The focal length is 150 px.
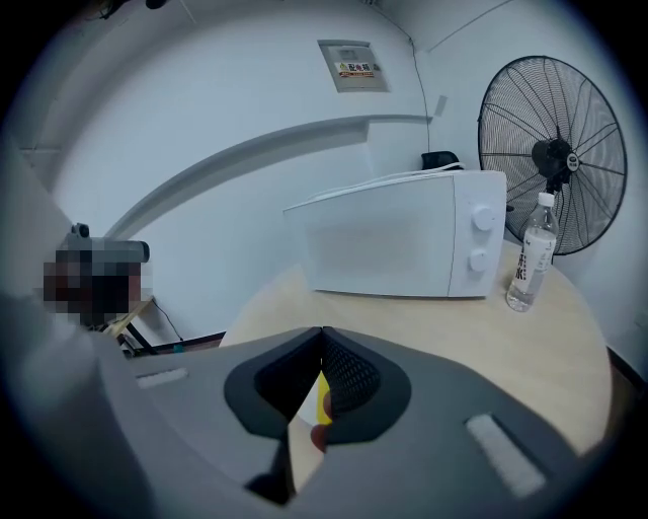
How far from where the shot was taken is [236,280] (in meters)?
1.190

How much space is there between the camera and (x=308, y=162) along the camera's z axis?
1.021 meters

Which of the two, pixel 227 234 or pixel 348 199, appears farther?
pixel 227 234

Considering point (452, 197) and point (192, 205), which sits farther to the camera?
point (192, 205)

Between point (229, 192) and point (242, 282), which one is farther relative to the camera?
point (242, 282)

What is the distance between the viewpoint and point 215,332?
1313 mm

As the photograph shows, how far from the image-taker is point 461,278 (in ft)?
0.785

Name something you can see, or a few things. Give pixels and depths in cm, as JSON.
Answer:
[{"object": "cob", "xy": [322, 392], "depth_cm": 18.2}]

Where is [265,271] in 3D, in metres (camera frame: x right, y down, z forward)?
(-0.493, 0.141, 1.222)

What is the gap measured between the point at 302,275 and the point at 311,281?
0.165 m

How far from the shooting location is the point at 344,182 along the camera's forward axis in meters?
1.121

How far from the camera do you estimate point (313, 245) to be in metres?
0.374

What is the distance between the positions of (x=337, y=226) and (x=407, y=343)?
0.863 ft

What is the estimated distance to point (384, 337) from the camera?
26.0 cm

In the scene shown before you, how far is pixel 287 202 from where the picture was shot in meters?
1.084

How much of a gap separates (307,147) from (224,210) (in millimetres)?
771

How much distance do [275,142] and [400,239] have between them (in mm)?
1130

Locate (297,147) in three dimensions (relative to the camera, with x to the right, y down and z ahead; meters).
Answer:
(-0.202, -0.773, 0.971)
